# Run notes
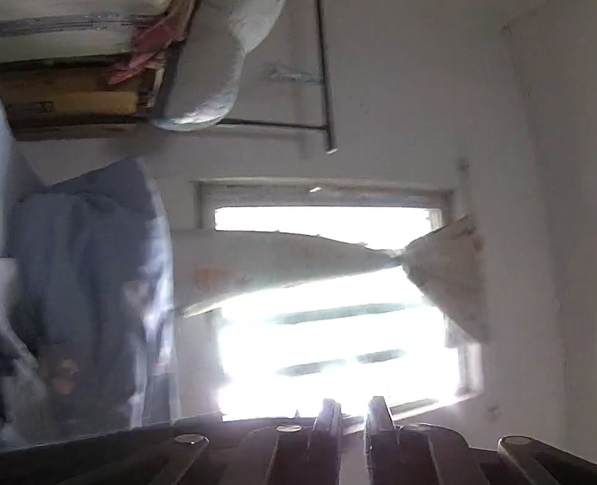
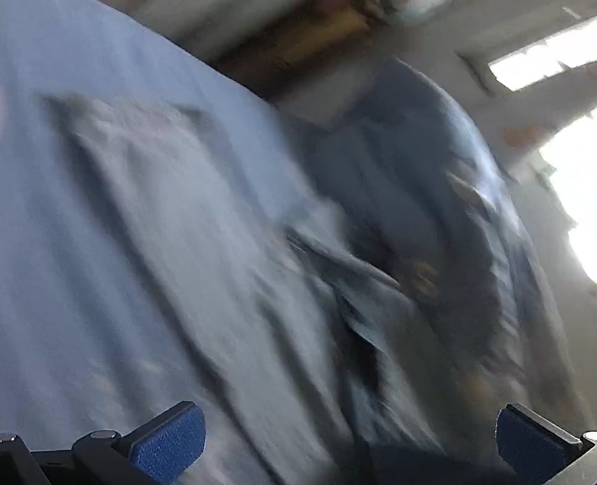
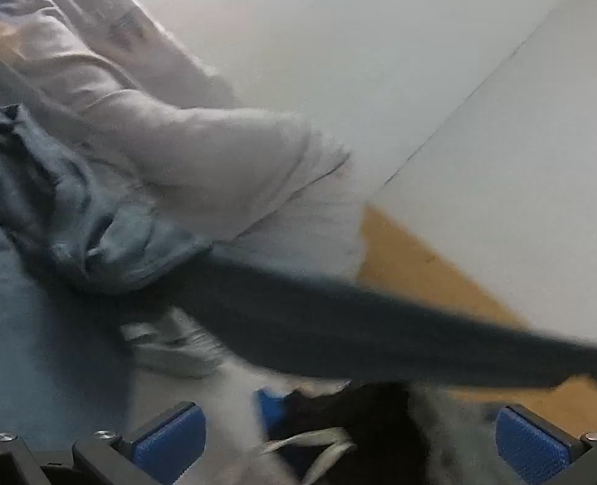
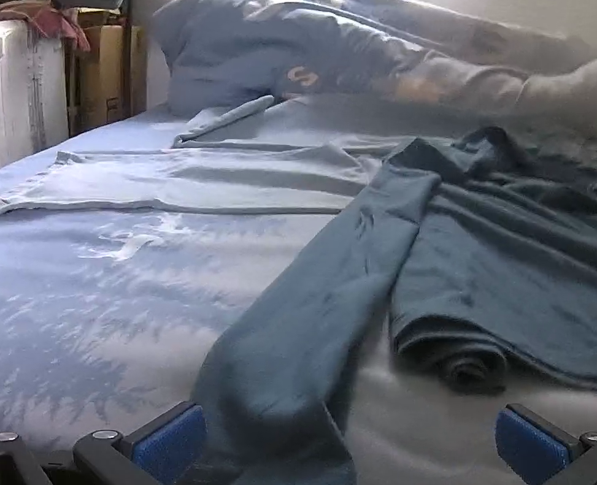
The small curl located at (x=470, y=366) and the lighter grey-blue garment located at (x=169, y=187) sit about 0.38 m from each other.
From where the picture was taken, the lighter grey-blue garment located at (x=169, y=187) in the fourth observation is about 0.48 m away.
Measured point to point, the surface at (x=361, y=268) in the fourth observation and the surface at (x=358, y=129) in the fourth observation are 0.55 m apart.
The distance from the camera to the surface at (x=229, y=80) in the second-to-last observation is 1.37 m.
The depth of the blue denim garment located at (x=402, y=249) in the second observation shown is 0.77 m.
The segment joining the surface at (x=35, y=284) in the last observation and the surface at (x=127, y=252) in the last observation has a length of 0.08 m.
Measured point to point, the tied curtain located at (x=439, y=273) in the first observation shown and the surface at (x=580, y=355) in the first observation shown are 0.94 m apart.
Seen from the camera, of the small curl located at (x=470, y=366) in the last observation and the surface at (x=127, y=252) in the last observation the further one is the surface at (x=127, y=252) in the last observation.
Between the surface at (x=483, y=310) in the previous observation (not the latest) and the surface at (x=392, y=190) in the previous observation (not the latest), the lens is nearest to the surface at (x=483, y=310) in the previous observation (not the latest).
